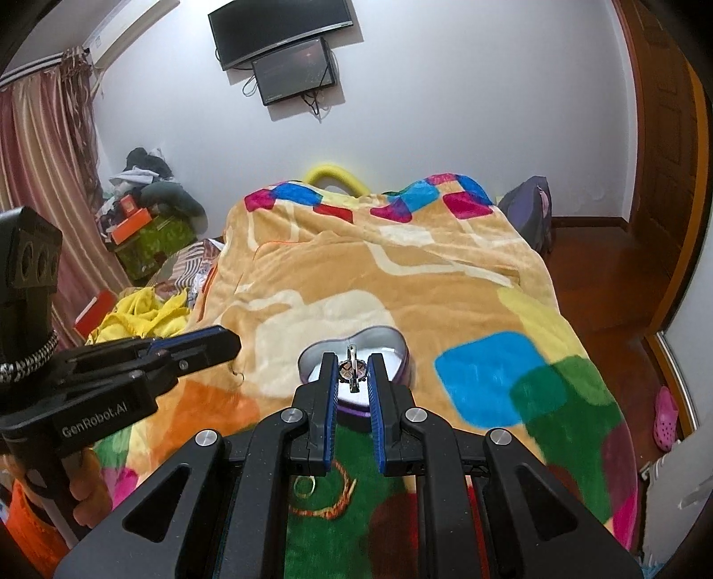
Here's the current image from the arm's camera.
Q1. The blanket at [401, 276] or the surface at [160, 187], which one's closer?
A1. the blanket at [401, 276]

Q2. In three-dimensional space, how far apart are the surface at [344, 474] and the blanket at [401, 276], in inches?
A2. 9.9 inches

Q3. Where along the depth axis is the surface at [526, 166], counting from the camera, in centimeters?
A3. 118.7 centimeters

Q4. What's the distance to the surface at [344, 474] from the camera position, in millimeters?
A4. 173 millimeters

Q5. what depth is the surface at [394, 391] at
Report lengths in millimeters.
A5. 92 millimeters

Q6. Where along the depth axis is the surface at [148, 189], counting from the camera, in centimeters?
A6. 127.7 centimeters

